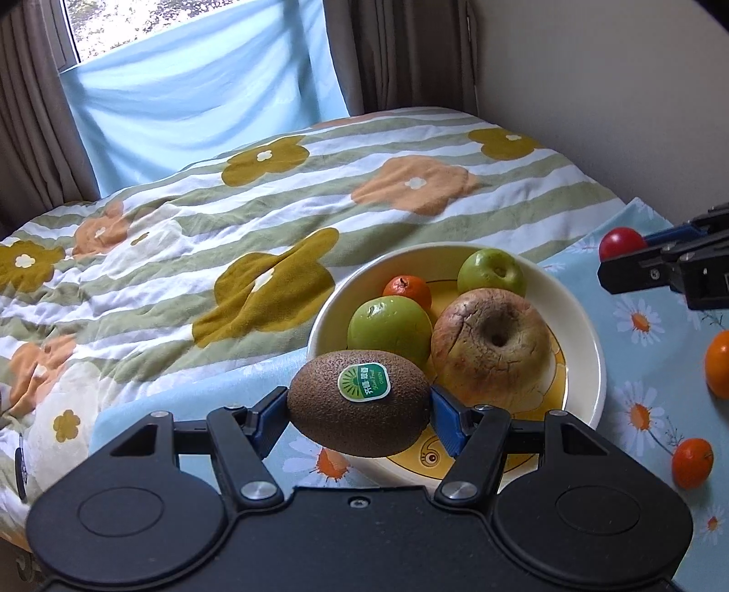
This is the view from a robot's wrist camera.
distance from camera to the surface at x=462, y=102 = 115 centimeters
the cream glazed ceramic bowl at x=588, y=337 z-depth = 19 centimeters
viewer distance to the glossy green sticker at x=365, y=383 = 13 centimeters
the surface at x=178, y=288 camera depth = 61 centimeters
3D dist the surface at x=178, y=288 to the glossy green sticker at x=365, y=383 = 61 centimeters
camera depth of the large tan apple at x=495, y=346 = 17 centimeters
